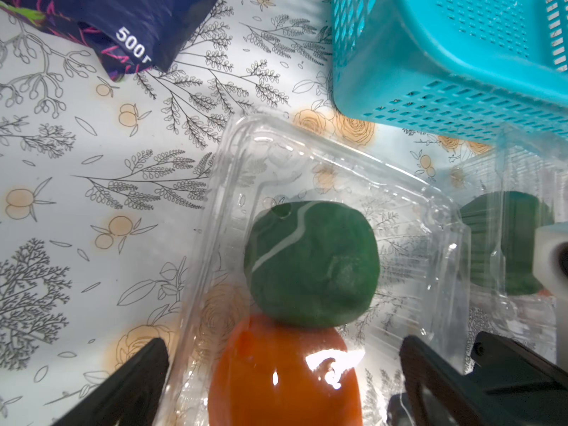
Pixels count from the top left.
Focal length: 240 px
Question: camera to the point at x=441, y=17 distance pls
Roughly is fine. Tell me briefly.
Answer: Close to 83 mm.

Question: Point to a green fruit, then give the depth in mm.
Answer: x=311, y=264, 105 mm

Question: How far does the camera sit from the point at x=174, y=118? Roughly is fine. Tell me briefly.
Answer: The depth is 151 mm.

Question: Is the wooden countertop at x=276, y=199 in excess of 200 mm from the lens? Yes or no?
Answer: I'd need a view that shows the wooden countertop, and this one doesn't.

